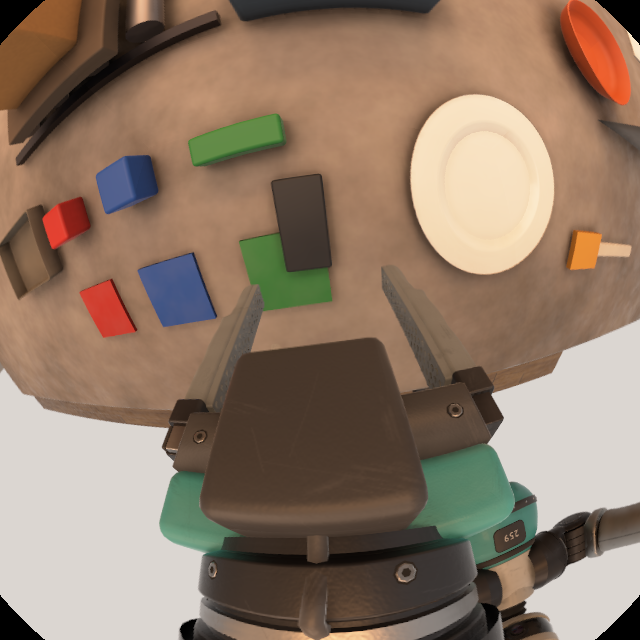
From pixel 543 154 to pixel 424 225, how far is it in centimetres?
20.5

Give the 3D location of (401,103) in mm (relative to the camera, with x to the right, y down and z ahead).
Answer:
(81, -216, 180)

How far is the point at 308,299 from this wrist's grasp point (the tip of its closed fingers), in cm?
13.1

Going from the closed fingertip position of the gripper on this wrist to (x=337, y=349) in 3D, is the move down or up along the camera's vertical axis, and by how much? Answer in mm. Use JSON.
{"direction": "down", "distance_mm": 28}

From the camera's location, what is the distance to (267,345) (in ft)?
1.120

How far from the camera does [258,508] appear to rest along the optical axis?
2.5cm

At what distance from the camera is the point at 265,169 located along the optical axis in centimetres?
22.0

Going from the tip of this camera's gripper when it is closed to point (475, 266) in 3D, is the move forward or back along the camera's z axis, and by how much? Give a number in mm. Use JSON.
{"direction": "forward", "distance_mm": 99}

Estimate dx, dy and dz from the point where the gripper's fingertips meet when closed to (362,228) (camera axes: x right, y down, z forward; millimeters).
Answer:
(45, -75, 90)

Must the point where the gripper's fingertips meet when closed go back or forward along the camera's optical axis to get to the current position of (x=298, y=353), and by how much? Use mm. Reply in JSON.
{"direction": "back", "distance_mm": 118}

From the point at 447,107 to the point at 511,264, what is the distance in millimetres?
209

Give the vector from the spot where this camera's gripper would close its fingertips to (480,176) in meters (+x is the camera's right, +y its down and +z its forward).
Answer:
(0.179, -0.138, 0.046)

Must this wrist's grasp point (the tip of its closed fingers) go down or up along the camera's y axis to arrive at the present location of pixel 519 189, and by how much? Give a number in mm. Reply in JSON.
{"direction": "up", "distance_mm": 137}

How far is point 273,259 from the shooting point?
0.269 metres

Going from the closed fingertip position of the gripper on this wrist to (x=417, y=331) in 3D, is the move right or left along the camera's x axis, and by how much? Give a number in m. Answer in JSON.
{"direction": "right", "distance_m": 0.041}

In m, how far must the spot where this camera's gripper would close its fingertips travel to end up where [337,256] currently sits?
0.119

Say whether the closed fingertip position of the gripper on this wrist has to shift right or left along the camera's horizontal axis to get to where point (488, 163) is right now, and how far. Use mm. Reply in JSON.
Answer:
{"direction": "right", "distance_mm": 189}

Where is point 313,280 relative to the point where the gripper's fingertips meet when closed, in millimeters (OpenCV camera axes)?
(-8, -22, 117)

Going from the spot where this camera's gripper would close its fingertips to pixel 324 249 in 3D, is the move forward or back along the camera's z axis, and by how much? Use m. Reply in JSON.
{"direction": "forward", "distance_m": 0.089}

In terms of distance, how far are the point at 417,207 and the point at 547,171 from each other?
0.670 feet
